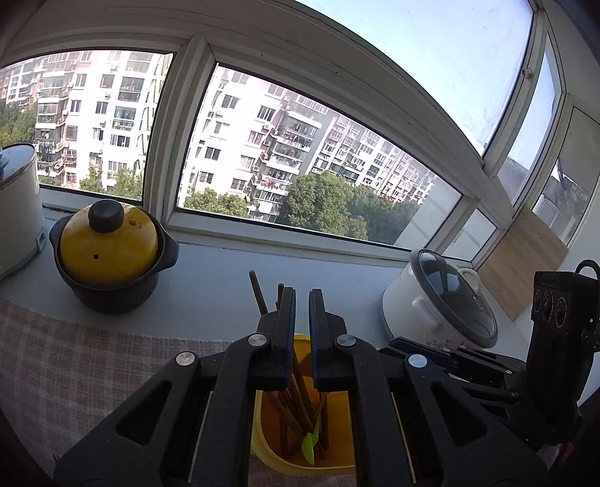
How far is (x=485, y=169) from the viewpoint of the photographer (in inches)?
23.60

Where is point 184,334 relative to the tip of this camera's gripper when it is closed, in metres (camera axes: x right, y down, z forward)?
(-0.151, 0.093, 0.124)

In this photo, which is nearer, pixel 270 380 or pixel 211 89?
pixel 270 380

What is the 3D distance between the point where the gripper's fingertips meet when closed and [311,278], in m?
0.35

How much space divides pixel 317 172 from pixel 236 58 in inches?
11.05

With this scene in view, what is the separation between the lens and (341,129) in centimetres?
41.6

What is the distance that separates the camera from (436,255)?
46.0 centimetres

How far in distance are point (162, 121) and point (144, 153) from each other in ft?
0.30

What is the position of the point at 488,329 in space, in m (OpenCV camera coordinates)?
(0.358, 0.178, 0.306)

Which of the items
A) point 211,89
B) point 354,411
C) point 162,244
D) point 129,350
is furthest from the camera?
point 211,89

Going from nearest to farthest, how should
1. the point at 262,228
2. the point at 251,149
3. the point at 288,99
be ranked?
the point at 288,99, the point at 251,149, the point at 262,228

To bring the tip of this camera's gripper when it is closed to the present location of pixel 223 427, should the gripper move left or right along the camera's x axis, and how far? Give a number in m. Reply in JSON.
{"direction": "left", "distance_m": 0.019}

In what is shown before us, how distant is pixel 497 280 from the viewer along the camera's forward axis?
99.6 cm

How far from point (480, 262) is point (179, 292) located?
5.025 feet

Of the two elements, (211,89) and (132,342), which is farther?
(211,89)

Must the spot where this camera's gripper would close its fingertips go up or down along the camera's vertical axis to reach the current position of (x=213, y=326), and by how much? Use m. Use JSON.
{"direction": "down", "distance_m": 0.090}

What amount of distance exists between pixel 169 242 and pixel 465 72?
768 mm

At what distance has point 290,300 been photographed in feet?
0.35

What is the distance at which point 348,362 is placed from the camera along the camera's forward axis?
0.231ft

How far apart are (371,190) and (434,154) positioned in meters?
0.18

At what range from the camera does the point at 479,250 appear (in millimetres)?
1129

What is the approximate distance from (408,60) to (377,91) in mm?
175

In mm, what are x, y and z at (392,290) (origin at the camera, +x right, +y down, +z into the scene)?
(184, 107, 430)

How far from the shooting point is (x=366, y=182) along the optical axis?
0.52 meters

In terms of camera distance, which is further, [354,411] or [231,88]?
[231,88]

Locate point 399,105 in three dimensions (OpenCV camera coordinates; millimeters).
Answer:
(178, -235, 339)

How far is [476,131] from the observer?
52.5 cm
